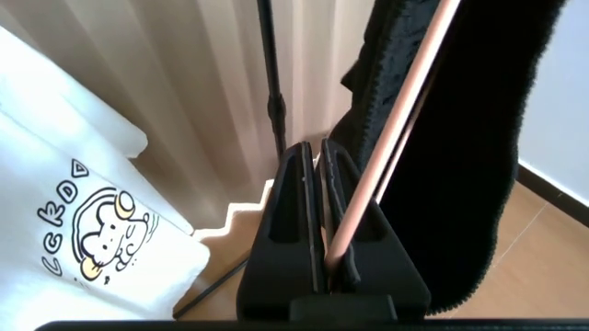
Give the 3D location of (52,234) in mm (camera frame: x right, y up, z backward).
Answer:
(-331, -97, -410)

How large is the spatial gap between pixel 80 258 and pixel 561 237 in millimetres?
1674

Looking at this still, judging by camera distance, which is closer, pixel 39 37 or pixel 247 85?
pixel 39 37

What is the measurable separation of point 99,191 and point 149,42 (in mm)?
325

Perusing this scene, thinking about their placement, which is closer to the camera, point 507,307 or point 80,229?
point 80,229

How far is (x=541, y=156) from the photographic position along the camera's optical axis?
1264 mm

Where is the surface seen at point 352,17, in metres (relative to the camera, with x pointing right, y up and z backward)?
(0.189, 0.462, -0.941)

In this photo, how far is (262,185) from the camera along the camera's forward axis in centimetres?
129.5

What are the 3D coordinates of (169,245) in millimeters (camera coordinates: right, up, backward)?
(-292, -191, -711)

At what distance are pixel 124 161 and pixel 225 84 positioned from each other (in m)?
0.33

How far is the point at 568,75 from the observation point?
1035 millimetres

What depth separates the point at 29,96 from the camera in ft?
1.38

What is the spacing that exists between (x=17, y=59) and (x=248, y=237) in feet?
3.32

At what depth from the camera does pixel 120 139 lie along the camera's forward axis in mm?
588

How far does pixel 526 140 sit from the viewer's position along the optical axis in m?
1.28

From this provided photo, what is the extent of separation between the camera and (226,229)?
1324 millimetres

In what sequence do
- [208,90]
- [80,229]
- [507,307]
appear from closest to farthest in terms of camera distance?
1. [80,229]
2. [208,90]
3. [507,307]

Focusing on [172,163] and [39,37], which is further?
[172,163]

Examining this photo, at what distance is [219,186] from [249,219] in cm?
32.4

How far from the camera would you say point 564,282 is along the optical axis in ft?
3.78

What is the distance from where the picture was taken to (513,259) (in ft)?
4.01

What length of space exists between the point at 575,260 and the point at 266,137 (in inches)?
52.33

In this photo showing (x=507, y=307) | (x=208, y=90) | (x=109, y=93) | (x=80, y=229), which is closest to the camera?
(x=80, y=229)
